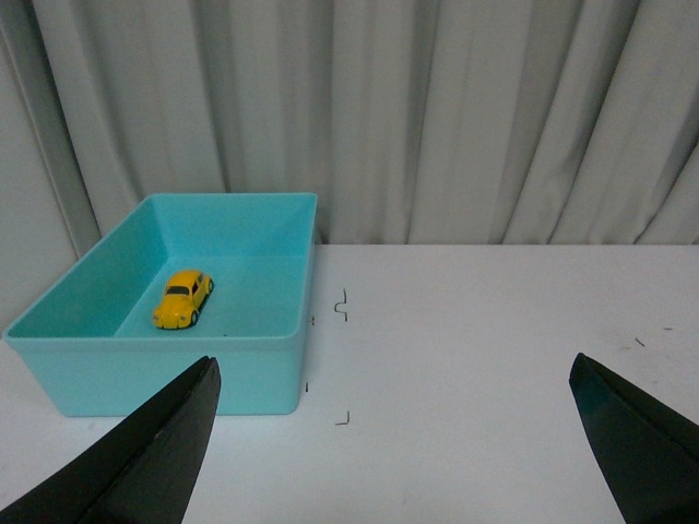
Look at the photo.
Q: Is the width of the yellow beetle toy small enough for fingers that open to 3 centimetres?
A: no
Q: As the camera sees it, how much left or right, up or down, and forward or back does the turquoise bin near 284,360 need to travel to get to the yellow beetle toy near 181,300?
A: left: 13.9 centimetres, up: 3.8 centimetres, forward: 14.3 centimetres
